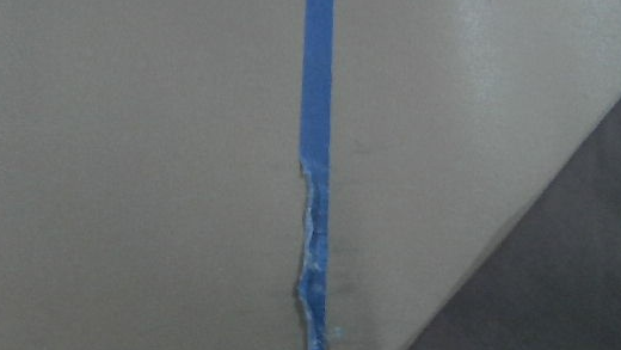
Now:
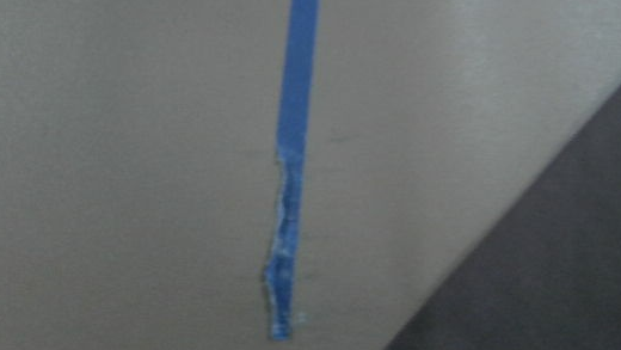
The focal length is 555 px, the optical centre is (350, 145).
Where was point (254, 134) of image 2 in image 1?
[278, 146]
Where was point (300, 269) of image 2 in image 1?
[332, 283]
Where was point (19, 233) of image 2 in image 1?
[33, 256]
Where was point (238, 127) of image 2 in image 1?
[260, 139]
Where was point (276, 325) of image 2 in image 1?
[313, 341]
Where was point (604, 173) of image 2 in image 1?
[616, 179]
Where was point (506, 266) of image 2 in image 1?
[531, 273]
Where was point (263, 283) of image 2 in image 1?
[296, 299]
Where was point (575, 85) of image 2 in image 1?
[584, 94]
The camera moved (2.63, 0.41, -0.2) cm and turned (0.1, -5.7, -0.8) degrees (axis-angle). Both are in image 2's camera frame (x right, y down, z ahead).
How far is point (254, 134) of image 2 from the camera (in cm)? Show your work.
In image 1: (278, 146)
Lens distortion: small
With the camera's turn undone = (278, 146) rotated by (-0.1, 5.7, 0.8) degrees = (334, 146)
Disparity in x = 334 - 254 = 80 px
Pixels from centre = 334 - 350 = -16 px
Depth = (focal length · move right - pixels from centre · move ahead) / disparity = (555 · 2.63 - (-16) · (-0.2)) / 80 = (1459.65 - 3.2) / 80 = 1456.45 / 80 = 18.2 cm
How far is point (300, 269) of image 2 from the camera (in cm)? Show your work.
In image 1: (332, 283)
Lens distortion: small
With the camera's turn undone = (332, 283) rotated by (-0.1, 5.7, 0.8) degrees = (385, 284)
Disparity in x = 385 - 300 = 85 px
Pixels from centre = 385 - 350 = 35 px
Depth = (focal length · move right - pixels from centre · move ahead) / disparity = (555 · 2.63 - 35 · (-0.2)) / 85 = (1459.65 - (-7)) / 85 = 1466.65 / 85 = 17.3 cm
